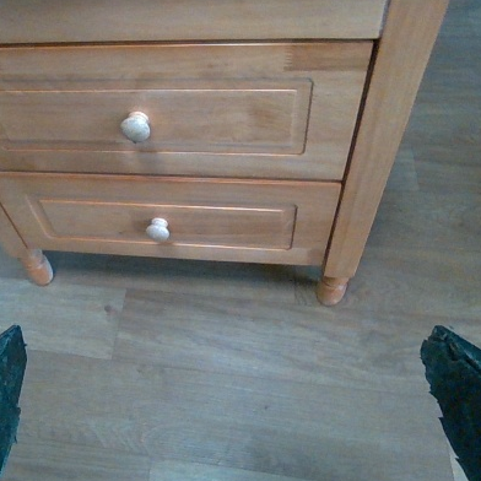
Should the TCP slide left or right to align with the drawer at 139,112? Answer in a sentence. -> Compared with the jaws, the drawer at 139,112 is off to the left.
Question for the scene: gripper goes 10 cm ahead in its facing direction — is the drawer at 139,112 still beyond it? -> yes
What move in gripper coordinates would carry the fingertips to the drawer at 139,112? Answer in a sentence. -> Move 4.0 cm to the left, 5.5 cm down and 33.8 cm forward.
